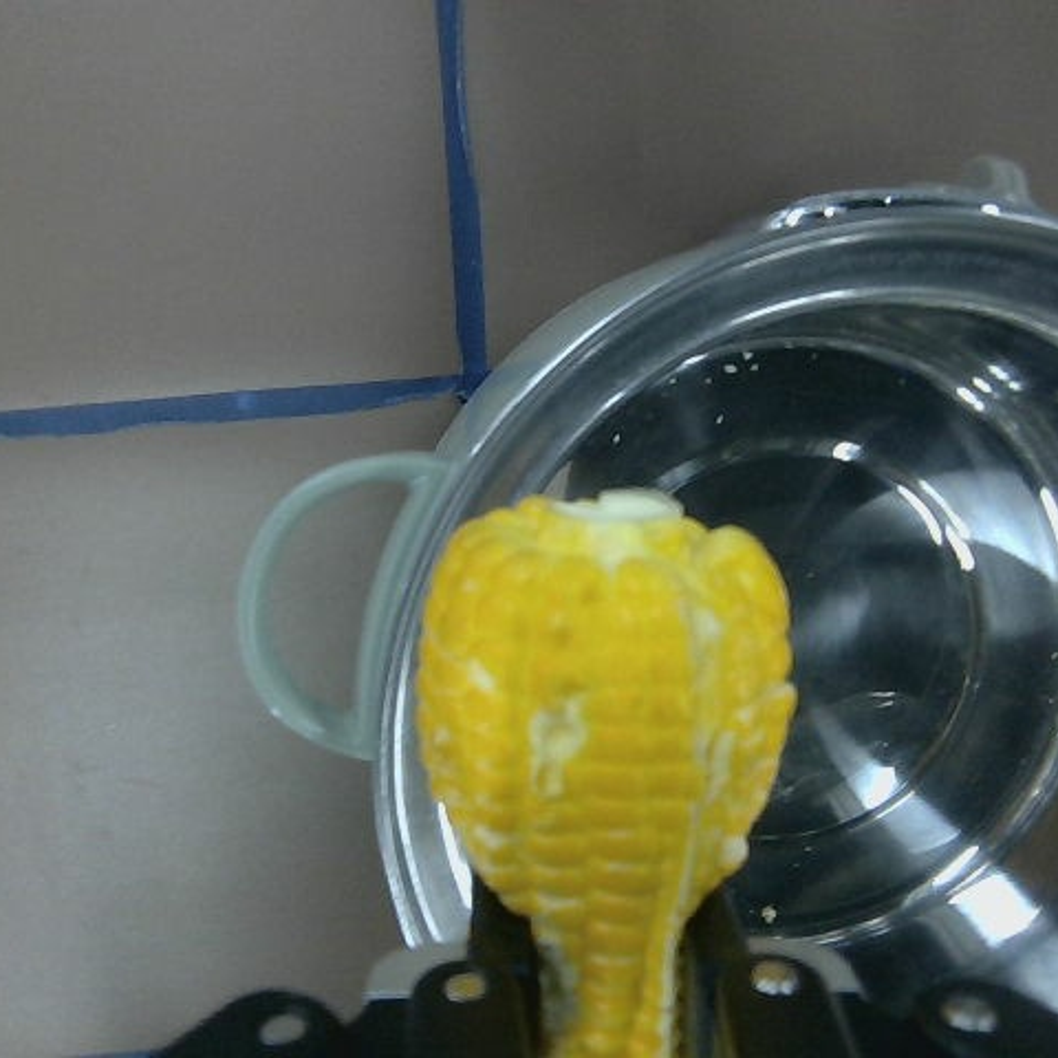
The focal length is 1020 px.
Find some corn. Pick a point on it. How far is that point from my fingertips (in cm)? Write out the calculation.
Where the fingertips would meet: at (587, 898), depth: about 16.0 cm
Corn: at (607, 699), depth: about 12.6 cm
Ahead = object depth - fingertip depth = 12.6 - 16.0 = -3.4 cm
Right of the fingertips: about 0.0 cm
Down from the fingertips: about -3.7 cm
Straight-line distance = sqrt(ahead^2 + right^2 + down^2) = sqrt((-3.4)^2 + 0.0^2 + (-3.7)^2) = 5.0 cm
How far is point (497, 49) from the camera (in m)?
0.331
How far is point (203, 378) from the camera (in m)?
0.344
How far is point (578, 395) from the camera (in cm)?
21.8
